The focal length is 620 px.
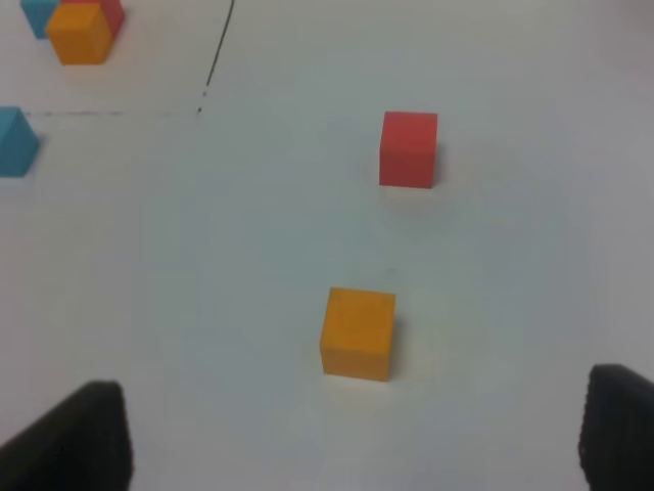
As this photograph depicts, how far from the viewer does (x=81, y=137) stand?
50.8 centimetres

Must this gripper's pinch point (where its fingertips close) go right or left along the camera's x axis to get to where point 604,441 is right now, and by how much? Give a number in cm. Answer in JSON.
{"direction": "right", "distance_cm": 4.6}

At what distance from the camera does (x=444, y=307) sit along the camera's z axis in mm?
409

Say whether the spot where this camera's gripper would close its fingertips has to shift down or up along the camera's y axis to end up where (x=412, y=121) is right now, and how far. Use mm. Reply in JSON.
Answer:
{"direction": "up", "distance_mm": 123}

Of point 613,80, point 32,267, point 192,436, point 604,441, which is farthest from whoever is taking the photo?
point 613,80

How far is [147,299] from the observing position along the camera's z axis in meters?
0.413

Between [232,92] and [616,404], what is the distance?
1.592ft

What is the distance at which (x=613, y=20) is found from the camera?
0.609 metres

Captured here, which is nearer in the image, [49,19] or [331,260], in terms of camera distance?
[331,260]

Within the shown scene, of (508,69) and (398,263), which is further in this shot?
(508,69)

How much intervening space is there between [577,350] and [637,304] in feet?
0.186

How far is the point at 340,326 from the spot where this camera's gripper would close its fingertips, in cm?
23.9

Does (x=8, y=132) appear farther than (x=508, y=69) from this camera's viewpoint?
No

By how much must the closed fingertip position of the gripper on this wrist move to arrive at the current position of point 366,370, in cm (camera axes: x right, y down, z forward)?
(1.9, 4.3, 24.7)

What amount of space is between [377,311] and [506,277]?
111 millimetres

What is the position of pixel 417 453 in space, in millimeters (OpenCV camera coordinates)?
(49, 116, 350)

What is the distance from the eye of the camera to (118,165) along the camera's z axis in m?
0.489

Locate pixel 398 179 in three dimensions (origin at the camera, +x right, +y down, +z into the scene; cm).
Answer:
(5.2, -5.0, 46.8)

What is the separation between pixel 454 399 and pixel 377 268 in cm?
10.4

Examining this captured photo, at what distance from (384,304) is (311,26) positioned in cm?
34.7

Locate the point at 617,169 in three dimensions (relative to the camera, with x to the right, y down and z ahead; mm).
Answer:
(222, -60, 485)

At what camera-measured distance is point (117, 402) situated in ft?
0.374

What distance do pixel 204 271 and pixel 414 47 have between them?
30.5 cm

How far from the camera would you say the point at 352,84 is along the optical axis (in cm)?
55.1

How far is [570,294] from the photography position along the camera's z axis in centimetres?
41.5

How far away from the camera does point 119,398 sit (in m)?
0.116

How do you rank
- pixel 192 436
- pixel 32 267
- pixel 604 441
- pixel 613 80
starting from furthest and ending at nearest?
pixel 613 80 → pixel 32 267 → pixel 192 436 → pixel 604 441
